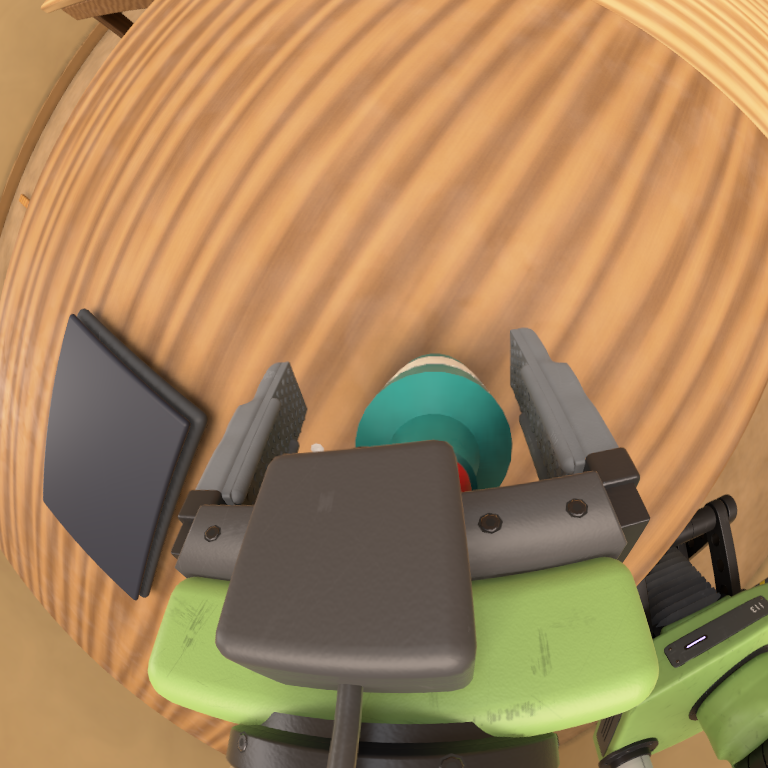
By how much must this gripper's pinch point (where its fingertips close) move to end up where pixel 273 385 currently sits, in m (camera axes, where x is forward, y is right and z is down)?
(-0.016, -0.052, 0.006)

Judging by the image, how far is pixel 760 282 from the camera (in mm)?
197

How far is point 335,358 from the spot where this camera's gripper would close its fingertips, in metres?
0.114

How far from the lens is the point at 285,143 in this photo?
0.804 feet

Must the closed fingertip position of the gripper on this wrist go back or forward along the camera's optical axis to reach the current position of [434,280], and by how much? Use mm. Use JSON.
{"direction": "forward", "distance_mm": 88}

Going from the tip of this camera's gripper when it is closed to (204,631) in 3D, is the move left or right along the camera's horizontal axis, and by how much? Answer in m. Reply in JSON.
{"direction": "left", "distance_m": 0.042}

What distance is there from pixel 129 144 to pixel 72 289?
0.173 metres

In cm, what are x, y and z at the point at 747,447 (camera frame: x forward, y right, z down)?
(90.5, 142.7, 24.9)

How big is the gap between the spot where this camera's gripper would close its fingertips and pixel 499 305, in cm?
12.1

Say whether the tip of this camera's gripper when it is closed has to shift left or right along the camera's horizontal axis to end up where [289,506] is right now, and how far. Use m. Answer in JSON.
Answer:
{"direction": "left", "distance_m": 0.021}

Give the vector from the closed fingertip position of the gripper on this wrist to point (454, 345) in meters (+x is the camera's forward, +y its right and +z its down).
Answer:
(0.092, 0.041, -0.022)

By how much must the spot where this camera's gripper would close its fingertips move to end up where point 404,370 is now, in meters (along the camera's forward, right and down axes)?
(0.009, 0.002, -0.001)

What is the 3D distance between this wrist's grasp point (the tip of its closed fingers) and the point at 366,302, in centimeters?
11.2

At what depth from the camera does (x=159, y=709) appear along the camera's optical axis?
0.414 metres

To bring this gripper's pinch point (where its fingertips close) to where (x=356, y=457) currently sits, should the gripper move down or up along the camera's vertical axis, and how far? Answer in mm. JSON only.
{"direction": "down", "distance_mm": 17}

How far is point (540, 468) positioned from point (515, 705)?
8.4 centimetres

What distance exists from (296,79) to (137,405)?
31.4 cm

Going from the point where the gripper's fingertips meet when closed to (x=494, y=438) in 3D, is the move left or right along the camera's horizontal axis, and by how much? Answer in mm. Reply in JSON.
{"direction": "right", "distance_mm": 32}

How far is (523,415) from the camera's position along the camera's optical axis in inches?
5.22

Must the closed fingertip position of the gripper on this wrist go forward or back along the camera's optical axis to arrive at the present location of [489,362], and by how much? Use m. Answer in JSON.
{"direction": "forward", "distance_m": 0.090}
